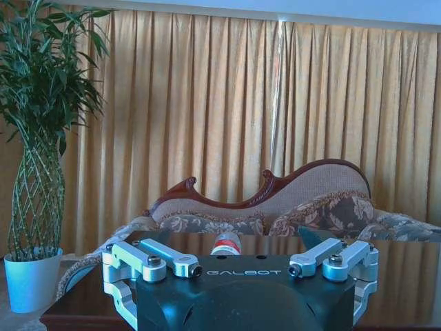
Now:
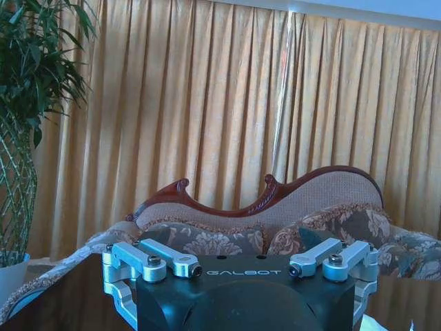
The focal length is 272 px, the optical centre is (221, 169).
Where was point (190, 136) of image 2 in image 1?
[195, 138]
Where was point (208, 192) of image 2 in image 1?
[213, 188]
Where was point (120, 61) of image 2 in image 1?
[129, 74]
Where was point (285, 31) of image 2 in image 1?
[277, 39]
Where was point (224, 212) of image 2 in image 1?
[229, 205]
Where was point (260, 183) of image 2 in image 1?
[260, 178]
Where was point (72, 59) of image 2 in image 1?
[87, 76]
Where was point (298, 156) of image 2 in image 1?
[294, 151]
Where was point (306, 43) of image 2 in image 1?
[296, 49]
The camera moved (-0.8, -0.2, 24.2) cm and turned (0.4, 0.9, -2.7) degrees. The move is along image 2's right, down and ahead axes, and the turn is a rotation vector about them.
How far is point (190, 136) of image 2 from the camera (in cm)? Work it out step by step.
Match in image 1: (195, 138)
Lens distortion: small
Corrected for the turn = (195, 138) rotated by (-0.4, -0.9, 2.7) degrees = (192, 139)
Shift in y = 139 - 136 = 3 px, too small to triangulate
Depth by eye ≈ 227.8 cm
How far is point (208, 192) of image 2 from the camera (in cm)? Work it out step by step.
Match in image 1: (213, 188)
Lens distortion: small
Corrected for the turn = (213, 188) rotated by (-0.4, -0.9, 2.7) degrees = (208, 189)
Shift in y = 189 - 192 = -3 px, too small to triangulate
Depth by eye ≈ 228.7 cm
